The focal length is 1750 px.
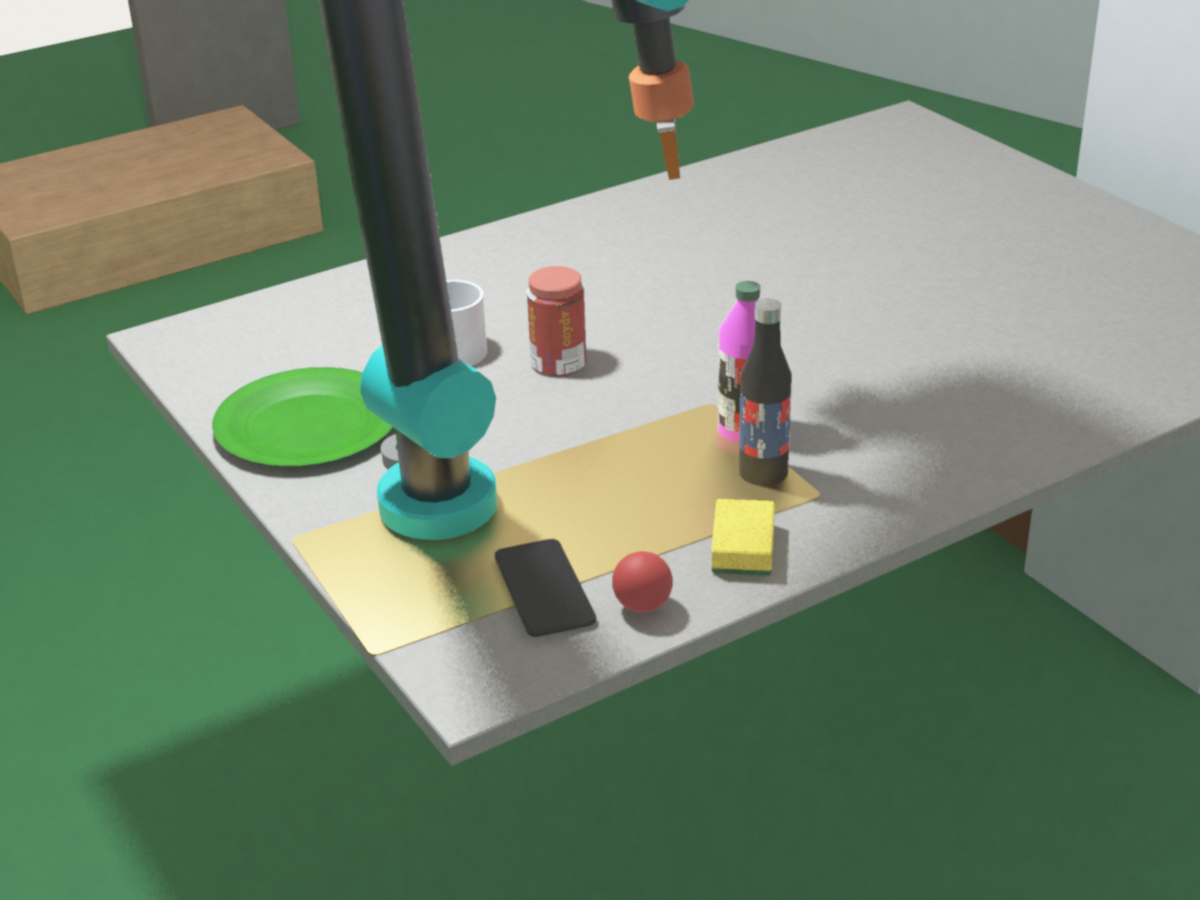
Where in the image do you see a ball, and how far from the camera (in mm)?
(642, 581), 1864 mm

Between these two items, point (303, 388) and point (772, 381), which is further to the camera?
point (303, 388)

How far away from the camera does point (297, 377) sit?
232.4 cm

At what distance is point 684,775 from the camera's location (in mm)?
2972

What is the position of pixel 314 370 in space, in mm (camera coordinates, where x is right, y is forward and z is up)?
(-382, 2334, 106)

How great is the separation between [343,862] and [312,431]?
0.915 metres

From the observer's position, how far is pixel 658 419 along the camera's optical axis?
2.237 meters

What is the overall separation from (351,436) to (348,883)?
3.006 feet

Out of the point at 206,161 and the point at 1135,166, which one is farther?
the point at 206,161

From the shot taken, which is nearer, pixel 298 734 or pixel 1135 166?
pixel 1135 166

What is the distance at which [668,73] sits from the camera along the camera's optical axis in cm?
202.3

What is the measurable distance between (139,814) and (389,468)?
3.612 ft

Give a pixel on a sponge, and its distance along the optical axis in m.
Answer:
(743,537), 1.960 m

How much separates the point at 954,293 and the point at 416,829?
1.235 metres

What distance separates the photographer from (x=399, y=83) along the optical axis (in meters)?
1.743

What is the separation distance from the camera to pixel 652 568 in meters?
1.870

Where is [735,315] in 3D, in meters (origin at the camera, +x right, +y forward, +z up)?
(0.164, 2.109, 0.162)

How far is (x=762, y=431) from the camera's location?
2.059 metres

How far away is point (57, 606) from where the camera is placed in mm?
3412
